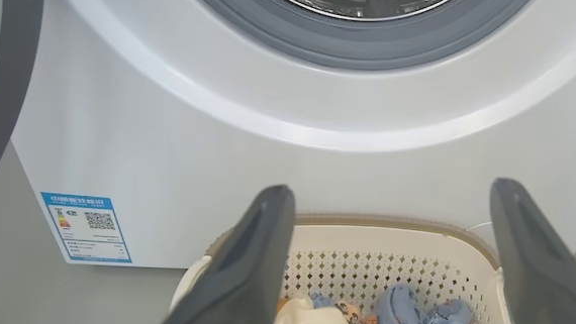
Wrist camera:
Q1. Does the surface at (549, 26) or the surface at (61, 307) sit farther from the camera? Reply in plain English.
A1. That would be the surface at (61, 307).

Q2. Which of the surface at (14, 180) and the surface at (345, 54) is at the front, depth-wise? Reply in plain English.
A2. I'd say the surface at (345, 54).

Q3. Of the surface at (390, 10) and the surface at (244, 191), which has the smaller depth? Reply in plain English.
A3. Pretty sure it's the surface at (390, 10).

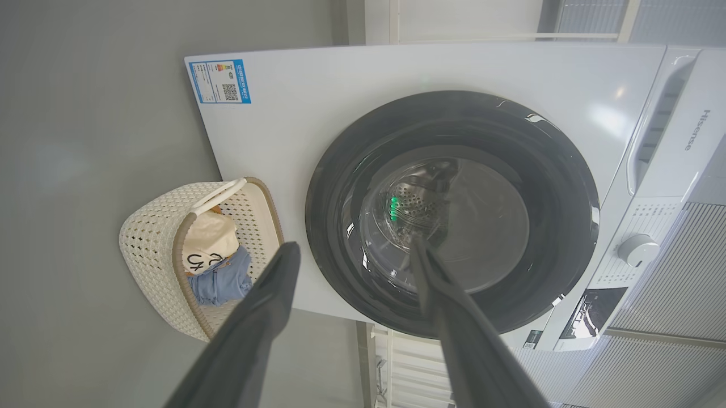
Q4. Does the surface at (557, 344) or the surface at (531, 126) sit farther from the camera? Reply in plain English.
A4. That would be the surface at (557, 344).

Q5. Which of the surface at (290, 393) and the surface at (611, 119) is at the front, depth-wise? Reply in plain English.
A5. I'd say the surface at (611, 119).

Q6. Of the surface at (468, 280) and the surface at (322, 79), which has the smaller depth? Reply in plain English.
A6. Pretty sure it's the surface at (322, 79).

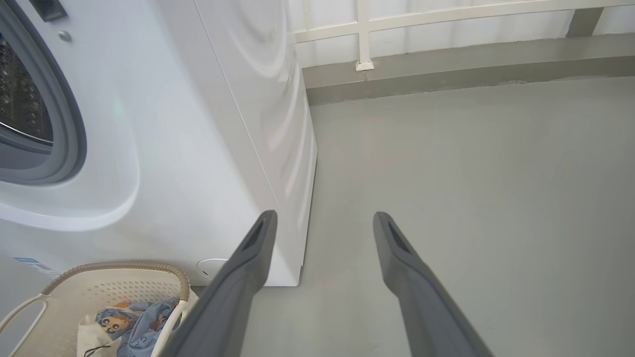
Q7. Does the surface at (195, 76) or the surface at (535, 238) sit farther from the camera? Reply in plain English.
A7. That would be the surface at (535, 238).

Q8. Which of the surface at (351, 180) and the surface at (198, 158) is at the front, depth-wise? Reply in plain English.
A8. I'd say the surface at (198, 158).

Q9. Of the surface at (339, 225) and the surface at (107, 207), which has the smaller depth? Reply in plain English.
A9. Pretty sure it's the surface at (107, 207).

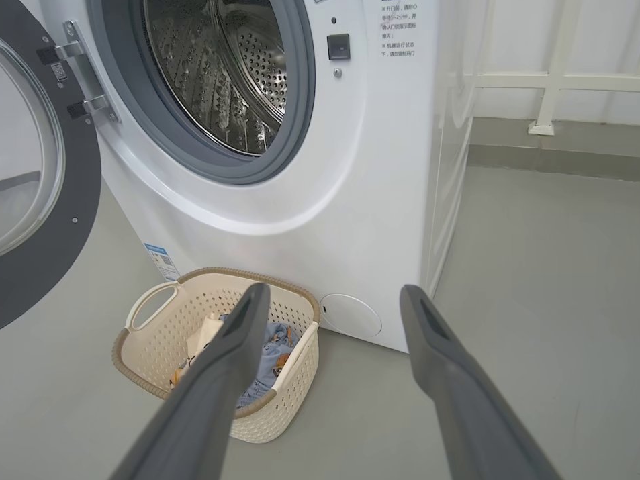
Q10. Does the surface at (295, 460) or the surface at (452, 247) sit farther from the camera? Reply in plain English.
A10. That would be the surface at (452, 247).

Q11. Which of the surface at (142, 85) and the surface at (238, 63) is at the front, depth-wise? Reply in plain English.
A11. I'd say the surface at (142, 85).

